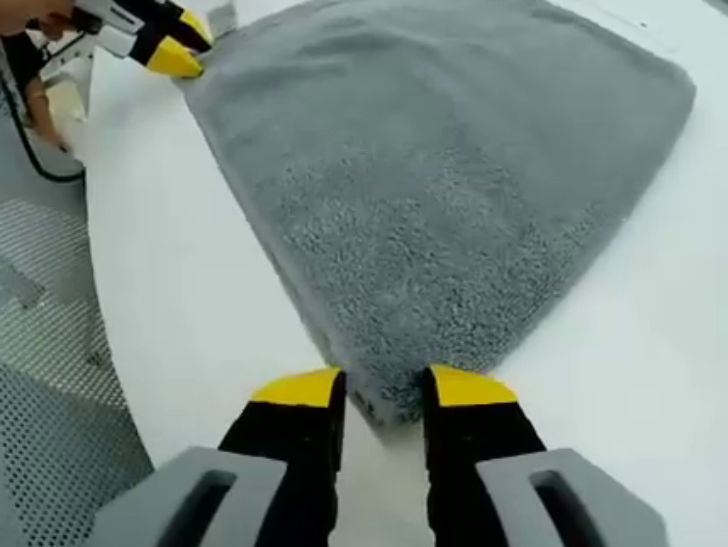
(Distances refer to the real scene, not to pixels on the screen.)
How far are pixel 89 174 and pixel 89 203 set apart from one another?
3.5cm

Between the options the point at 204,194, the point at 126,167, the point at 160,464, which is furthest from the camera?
the point at 126,167

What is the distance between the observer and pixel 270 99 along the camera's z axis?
0.219 meters

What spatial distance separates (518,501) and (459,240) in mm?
121

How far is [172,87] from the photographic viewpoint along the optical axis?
0.250 m

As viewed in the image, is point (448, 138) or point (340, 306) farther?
point (448, 138)

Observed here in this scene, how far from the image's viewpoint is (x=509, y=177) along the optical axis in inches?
6.72

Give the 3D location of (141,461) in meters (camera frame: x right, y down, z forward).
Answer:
(-0.096, 0.088, 0.121)

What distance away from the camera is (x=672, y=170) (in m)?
0.163

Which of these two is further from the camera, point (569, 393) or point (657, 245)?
point (657, 245)

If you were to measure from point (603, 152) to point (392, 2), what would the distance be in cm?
25.9

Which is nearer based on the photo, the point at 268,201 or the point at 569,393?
the point at 569,393

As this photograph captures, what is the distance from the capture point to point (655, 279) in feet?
0.447

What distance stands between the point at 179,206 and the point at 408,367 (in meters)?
0.151

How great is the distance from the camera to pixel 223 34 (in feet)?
0.951

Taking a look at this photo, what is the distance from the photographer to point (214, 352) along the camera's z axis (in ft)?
0.476

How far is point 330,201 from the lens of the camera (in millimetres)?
174

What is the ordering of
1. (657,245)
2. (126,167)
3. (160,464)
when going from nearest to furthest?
(160,464), (657,245), (126,167)

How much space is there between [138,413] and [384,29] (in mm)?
324

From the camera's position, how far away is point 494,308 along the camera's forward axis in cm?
14.2

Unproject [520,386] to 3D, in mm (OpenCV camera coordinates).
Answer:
(60, 47, 128)

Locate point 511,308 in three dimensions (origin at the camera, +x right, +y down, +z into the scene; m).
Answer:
(0.061, 0.016, 0.141)
